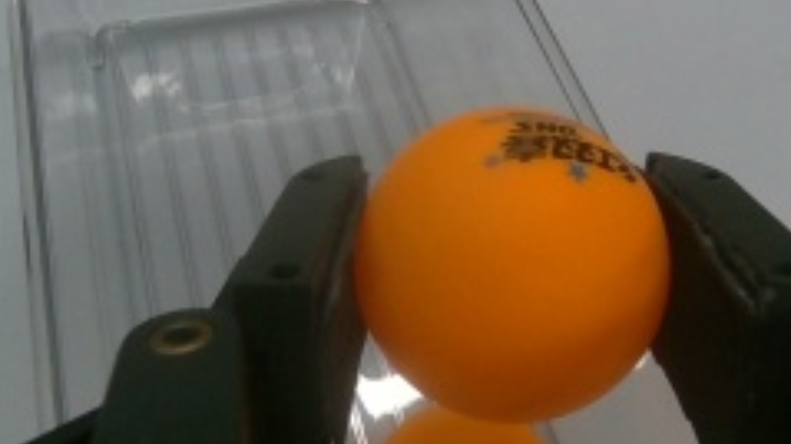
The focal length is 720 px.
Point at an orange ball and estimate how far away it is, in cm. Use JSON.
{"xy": [514, 233], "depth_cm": 6.6}
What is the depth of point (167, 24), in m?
0.223
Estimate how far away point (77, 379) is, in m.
0.169
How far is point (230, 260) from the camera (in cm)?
18.9
